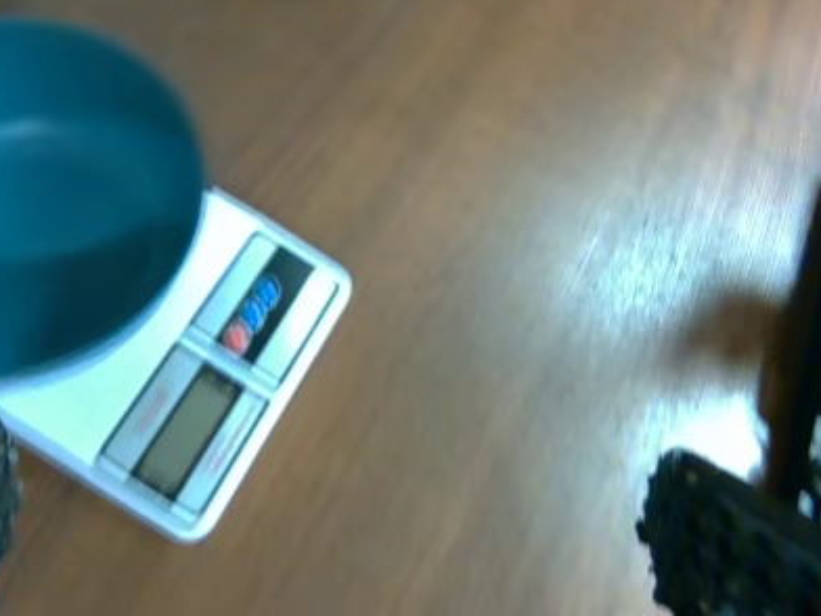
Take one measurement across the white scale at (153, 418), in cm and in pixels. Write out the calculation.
Physical size ≈ 15.7 cm
Opposite edges: (78, 476), (252, 210)
Size in the image = √((252 - 78)² + (476 - 210)²) = 318 px
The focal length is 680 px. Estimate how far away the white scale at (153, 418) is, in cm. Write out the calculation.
Depth = focal length × physical size / size in the image = 680 × 15.7 / 318 = 33.6 cm
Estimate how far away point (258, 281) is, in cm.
35.9
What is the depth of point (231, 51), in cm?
44.5
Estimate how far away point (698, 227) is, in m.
0.445
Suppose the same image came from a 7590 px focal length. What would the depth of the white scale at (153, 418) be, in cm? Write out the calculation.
Depth = focal length × physical size / size in the image = 7590 × 15.7 / 318 = 374.7 cm
